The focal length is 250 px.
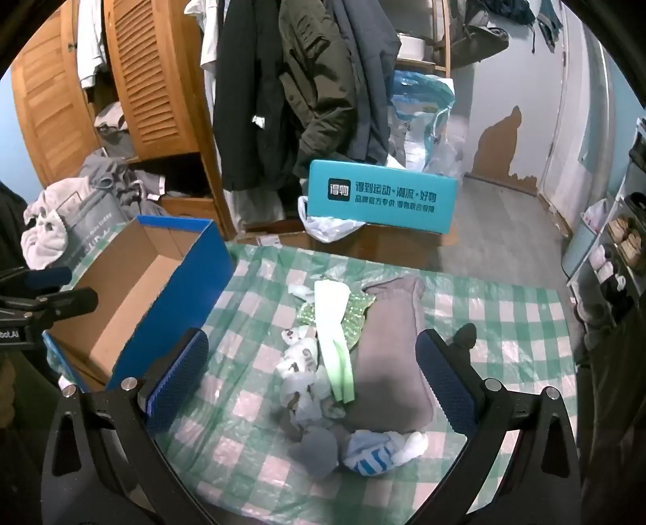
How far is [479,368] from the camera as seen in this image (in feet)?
0.89

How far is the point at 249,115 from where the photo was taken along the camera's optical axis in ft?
1.83

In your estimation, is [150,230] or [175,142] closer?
[150,230]

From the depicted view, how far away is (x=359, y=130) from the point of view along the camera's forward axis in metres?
0.51

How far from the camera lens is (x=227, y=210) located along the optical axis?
0.96 metres

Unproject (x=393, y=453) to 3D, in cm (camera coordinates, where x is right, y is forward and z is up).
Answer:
(8.1, 18.5, -19.3)

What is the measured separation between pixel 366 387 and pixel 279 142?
578 millimetres

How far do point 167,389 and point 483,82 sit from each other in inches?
66.85

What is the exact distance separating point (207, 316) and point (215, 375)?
0.349ft

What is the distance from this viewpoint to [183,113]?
2.068ft

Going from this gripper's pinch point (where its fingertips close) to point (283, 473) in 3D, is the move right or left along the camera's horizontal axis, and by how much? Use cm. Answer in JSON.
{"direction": "left", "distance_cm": 3.4}

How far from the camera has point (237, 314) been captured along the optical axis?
13.56 inches

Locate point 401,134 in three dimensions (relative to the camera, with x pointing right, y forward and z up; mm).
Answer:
(204, 496, 292)

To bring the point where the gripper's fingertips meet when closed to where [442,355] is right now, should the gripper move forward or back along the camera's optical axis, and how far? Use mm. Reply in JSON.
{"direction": "back", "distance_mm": 51}

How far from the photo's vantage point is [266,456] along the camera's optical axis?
21.9 cm

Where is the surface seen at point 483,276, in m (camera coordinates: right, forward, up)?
(0.668, 0.810, -0.058)

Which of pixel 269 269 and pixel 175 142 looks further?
pixel 175 142

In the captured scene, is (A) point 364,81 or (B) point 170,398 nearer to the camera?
(B) point 170,398

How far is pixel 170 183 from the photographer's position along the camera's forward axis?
102.2 cm

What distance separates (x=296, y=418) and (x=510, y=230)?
1.31m

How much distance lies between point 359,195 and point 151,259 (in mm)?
485

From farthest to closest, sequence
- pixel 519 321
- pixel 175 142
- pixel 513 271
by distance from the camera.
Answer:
pixel 513 271 → pixel 175 142 → pixel 519 321

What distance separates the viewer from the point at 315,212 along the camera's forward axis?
23.07 inches

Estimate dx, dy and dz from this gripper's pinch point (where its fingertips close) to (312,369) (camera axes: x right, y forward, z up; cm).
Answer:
(-0.1, 14.5, -9.1)

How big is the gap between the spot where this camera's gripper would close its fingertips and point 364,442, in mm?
177

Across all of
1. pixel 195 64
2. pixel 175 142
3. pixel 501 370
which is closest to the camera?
pixel 501 370

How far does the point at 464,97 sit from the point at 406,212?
2.305 feet
